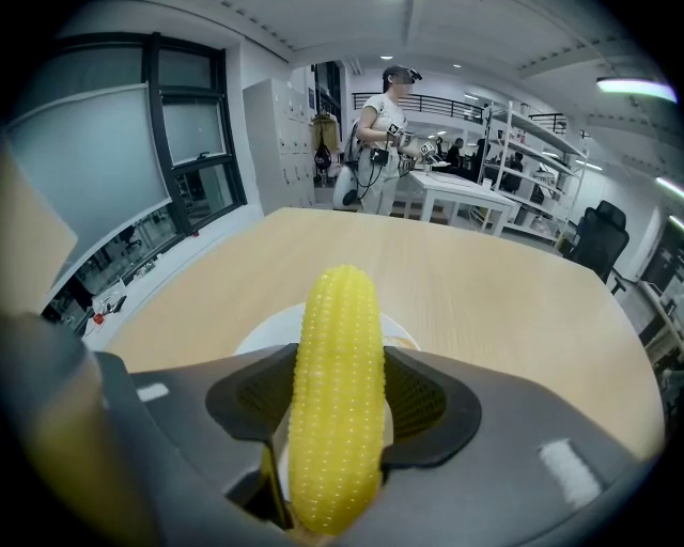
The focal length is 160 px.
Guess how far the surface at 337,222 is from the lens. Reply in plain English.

The camera is separated from the surface at 337,222 by 332 millimetres.

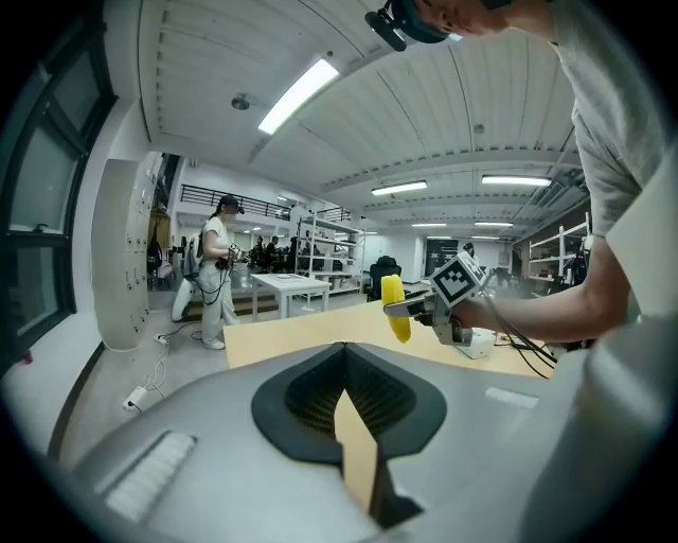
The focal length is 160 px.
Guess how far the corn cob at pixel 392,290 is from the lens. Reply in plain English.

The camera is separated from the corn cob at pixel 392,290 by 333 millimetres.

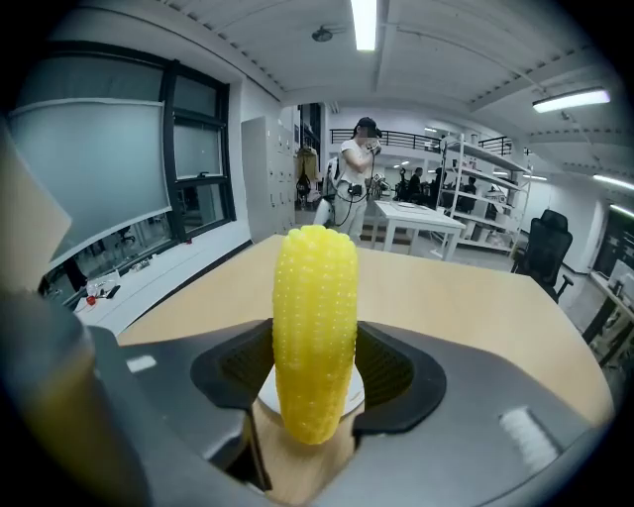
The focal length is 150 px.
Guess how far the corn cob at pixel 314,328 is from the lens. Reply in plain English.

The camera is separated from the corn cob at pixel 314,328 by 70 millimetres.

